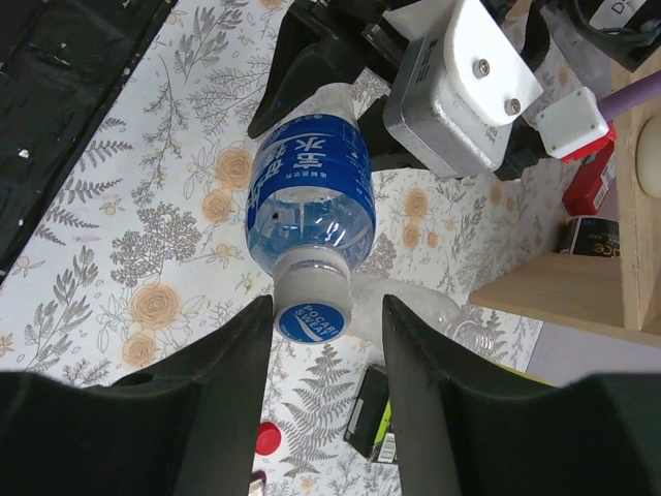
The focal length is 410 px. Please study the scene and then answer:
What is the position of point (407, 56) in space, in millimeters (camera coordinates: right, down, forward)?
(28, -72, 148)

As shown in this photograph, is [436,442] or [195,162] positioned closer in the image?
[436,442]

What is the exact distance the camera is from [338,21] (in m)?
0.19

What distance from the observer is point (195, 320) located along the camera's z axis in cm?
38.3

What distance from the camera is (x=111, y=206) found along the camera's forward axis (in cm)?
33.7

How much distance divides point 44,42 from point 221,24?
143mm

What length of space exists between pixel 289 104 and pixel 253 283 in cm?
22.5

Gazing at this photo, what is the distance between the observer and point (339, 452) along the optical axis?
488 millimetres

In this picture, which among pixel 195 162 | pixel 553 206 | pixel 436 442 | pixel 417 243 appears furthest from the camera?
pixel 553 206

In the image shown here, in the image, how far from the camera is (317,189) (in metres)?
0.17

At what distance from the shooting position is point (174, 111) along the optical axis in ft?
1.17

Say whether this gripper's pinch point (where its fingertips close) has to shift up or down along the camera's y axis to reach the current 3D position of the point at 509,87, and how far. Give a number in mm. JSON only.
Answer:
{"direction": "up", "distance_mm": 75}

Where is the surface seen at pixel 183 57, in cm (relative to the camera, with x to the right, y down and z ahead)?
(-13.1, -17.3, 35.6)

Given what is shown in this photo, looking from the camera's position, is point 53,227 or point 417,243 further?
point 417,243

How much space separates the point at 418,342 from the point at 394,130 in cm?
7.6

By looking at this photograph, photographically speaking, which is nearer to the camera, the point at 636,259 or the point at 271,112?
the point at 271,112

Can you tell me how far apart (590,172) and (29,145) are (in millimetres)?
799

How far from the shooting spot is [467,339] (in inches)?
11.28

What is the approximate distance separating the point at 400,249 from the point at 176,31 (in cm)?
33.2

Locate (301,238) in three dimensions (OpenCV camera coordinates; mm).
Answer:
(-12, -6, 170)

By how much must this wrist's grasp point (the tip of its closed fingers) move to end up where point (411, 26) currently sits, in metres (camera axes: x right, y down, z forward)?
(0.032, -0.104, 0.002)

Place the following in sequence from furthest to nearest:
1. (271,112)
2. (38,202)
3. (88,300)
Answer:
(88,300), (38,202), (271,112)

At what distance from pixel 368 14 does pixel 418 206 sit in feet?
1.17

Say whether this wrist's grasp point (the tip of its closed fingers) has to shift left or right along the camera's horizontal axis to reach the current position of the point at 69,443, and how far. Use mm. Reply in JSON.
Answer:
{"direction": "left", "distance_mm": 25}

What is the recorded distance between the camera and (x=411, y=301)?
323 millimetres

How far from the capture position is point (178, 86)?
356mm

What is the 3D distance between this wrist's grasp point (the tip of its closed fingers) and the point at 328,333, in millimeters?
13
